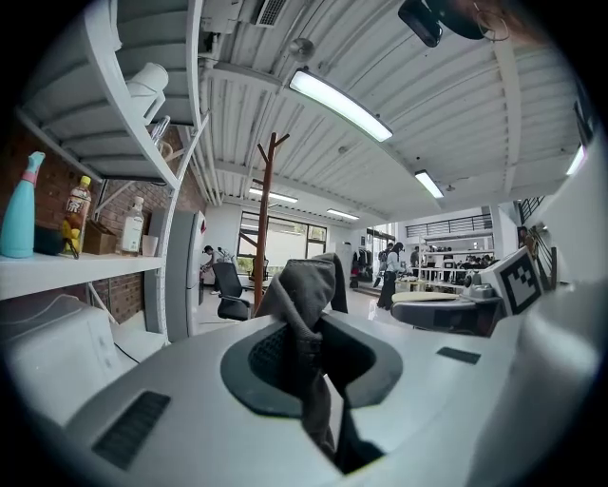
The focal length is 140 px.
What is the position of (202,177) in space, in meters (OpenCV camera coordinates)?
(-2.075, -1.303, 2.403)

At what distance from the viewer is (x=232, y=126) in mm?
1692

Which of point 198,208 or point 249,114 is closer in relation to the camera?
point 249,114

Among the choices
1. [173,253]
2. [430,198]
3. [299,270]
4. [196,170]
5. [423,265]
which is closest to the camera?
[299,270]

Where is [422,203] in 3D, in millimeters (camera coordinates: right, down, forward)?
(3263, -1078, 3286)

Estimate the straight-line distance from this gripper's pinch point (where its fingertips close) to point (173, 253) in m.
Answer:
1.715

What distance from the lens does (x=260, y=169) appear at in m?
2.851

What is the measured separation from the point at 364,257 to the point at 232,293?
4.387m

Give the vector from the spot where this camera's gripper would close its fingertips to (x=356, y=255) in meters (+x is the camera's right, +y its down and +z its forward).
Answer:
(1.793, 0.430, 4.739)

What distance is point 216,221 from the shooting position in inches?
155.43

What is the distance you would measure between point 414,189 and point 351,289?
3.916m

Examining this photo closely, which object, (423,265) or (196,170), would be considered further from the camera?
(423,265)

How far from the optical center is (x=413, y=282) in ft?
8.864

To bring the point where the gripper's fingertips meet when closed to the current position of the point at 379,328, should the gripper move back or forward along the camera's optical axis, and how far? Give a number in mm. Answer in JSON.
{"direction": "back", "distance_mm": 40}

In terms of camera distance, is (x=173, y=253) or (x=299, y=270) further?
(x=173, y=253)

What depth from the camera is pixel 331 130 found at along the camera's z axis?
1.748 meters

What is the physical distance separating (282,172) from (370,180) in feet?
6.344

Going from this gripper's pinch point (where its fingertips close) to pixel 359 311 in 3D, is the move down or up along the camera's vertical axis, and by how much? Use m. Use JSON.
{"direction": "down", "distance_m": 1.515}

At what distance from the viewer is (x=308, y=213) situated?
493.5 centimetres

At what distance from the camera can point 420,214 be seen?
365.6 cm

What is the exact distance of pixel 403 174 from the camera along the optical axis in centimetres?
238.4

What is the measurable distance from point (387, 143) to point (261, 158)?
2192 millimetres

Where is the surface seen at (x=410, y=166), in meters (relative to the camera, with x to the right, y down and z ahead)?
(1.902, -1.349, 2.071)

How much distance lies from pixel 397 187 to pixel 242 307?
3.789 meters

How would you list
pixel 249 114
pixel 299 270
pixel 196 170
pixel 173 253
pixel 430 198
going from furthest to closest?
pixel 430 198, pixel 196 170, pixel 249 114, pixel 173 253, pixel 299 270

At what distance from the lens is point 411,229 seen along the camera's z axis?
431.6 centimetres

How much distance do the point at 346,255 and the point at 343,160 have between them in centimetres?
325.4
